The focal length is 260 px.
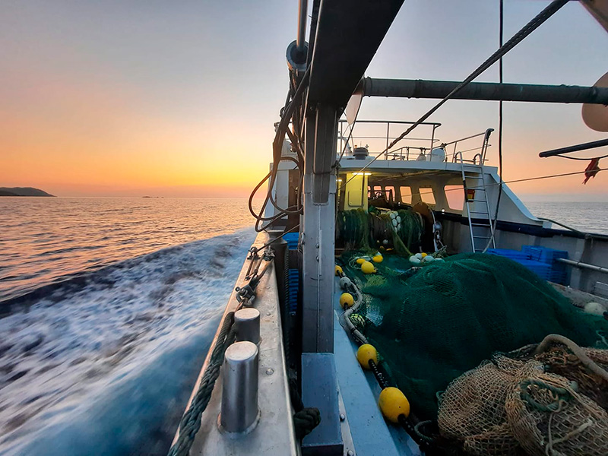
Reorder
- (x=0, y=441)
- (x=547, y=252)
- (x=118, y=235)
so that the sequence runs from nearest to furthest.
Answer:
(x=0, y=441) → (x=547, y=252) → (x=118, y=235)

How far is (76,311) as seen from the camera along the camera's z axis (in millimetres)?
4566

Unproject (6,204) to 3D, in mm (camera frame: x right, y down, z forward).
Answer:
(-43098, -3468, 37406)

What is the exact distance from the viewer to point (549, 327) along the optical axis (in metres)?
2.38

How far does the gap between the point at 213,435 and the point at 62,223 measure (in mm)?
20216

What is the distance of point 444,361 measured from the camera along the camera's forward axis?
90.7 inches

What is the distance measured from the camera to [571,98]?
179 cm

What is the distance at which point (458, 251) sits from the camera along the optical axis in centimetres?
723

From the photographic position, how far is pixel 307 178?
211cm

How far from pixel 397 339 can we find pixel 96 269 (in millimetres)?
7309

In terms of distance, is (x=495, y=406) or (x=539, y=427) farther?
(x=495, y=406)

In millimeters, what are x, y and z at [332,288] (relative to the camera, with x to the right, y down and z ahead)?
(230, 488, 2084)

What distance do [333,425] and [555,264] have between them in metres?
5.44

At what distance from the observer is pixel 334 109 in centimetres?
163

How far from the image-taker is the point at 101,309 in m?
4.71

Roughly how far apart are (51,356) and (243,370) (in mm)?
4344

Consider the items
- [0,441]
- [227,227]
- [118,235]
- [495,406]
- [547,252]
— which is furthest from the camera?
[227,227]

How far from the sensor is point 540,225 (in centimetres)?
541

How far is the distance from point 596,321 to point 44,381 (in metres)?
6.01

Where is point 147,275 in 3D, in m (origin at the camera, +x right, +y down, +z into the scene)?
(-4.02, 1.22, 6.65)

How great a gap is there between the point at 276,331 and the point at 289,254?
1.88 meters

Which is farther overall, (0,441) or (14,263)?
(14,263)

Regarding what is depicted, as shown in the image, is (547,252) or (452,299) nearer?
(452,299)
